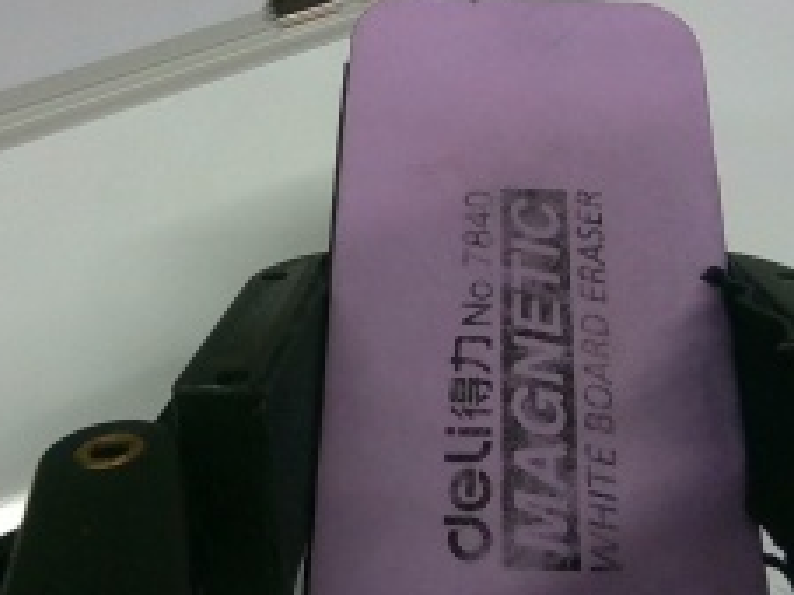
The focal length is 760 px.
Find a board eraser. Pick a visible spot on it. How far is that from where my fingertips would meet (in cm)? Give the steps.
Where the fingertips would meet: pixel (520, 331), depth ≈ 11.2 cm
Board eraser: pixel (536, 575), depth ≈ 7.3 cm
Ahead = object depth - fingertip depth = 7.3 - 11.2 = -3.9 cm
Right of the fingertips ≈ -0.2 cm
Down from the fingertips ≈ 2.1 cm
Distance = sqrt(ahead^2 + right^2 + down^2) = sqrt((-3.9)^2 + (-0.2)^2 + 2.1^2) = 4.4 cm
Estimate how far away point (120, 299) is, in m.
0.169
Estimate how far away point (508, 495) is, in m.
0.076
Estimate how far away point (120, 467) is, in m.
0.063
